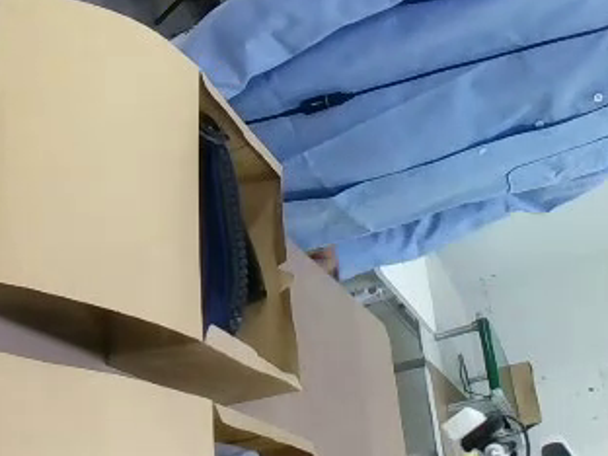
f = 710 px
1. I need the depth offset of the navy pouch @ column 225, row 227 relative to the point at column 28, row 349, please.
17.9 cm
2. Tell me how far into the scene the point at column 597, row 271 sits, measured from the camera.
396.1 cm
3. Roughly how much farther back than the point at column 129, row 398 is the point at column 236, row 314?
19.2 cm
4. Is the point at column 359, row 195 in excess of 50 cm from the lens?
Yes
